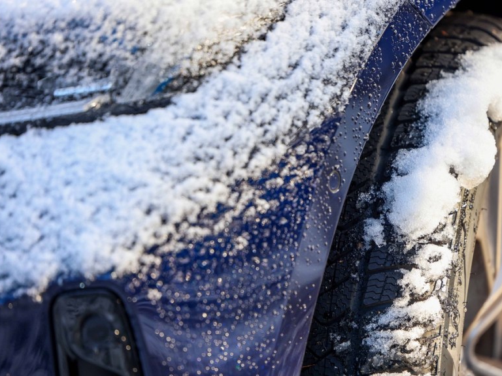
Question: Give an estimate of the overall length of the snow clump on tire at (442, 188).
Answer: 340 mm

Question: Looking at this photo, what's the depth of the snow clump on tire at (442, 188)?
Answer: 961 mm

